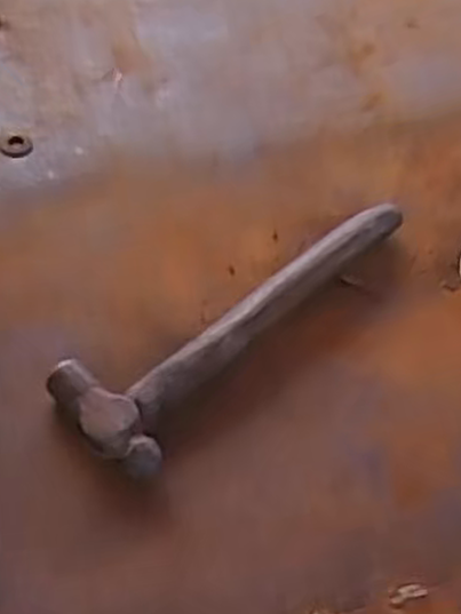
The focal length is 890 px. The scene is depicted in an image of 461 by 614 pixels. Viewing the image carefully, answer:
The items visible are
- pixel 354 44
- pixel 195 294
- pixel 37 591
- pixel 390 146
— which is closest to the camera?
pixel 37 591

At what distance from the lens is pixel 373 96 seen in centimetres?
77.2

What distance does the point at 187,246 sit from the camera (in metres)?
0.642

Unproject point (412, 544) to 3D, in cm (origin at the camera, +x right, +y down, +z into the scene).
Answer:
(9.9, 13.0, 49.6)

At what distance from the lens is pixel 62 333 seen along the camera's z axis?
22.97 inches

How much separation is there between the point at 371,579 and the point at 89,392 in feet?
0.620

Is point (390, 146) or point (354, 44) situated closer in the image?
point (390, 146)

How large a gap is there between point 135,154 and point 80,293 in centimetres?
14.8

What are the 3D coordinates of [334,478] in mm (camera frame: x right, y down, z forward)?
(60, 99, 520)

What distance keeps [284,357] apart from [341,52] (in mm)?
365

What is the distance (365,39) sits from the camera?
824 millimetres

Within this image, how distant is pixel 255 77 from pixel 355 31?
0.408ft

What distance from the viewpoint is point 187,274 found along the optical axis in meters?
0.624

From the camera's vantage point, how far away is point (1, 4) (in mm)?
821

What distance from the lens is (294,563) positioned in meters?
0.486

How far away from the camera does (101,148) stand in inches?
27.46

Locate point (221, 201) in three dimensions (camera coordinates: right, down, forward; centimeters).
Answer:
(-0.7, -8.0, 67.5)

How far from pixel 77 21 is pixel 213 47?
0.449ft

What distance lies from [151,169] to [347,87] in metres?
0.201

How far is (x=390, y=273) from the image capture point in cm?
63.6

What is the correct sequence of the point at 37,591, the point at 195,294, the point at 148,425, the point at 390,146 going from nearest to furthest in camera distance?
1. the point at 37,591
2. the point at 148,425
3. the point at 195,294
4. the point at 390,146

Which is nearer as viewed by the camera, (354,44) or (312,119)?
(312,119)

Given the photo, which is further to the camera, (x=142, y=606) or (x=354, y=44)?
(x=354, y=44)
